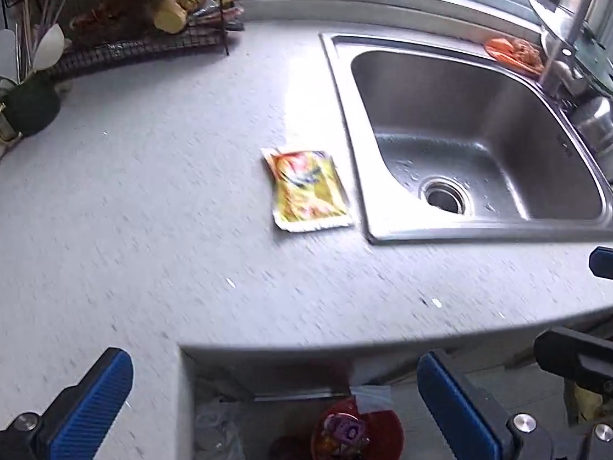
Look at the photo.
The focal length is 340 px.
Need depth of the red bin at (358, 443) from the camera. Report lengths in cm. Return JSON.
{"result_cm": 75.5}

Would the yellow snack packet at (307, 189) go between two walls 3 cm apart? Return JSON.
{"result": false}

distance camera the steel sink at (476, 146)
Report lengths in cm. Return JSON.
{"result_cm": 57.4}

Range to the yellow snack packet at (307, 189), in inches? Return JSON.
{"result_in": 11.5}

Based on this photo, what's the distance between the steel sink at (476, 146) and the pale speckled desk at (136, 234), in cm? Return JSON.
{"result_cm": 64.5}

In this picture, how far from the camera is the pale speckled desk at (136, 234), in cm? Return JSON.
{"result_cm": 27.9}

